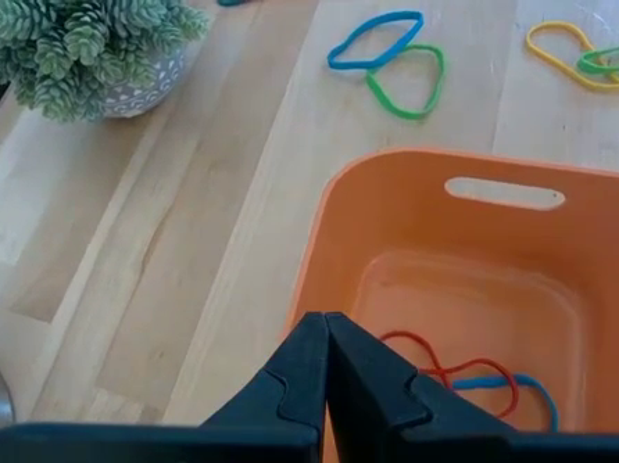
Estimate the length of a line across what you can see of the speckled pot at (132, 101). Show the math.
Real span ≈ 6.6 cm
Edges: (105, 116), (183, 64)
Apparent span = √((183 − 105)² + (116 − 64)²) = 94 px
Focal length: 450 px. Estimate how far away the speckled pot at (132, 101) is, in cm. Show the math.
Distance = focal length × real span ÷ apparent span = 450 × 6.6 ÷ 94 = 31.6 cm
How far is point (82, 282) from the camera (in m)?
0.286
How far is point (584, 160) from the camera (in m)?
0.259
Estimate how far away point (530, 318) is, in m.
0.228
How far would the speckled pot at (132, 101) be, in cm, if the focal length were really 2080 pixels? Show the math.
Distance = focal length × real span ÷ apparent span = 2080 × 6.6 ÷ 94 = 146.0 cm
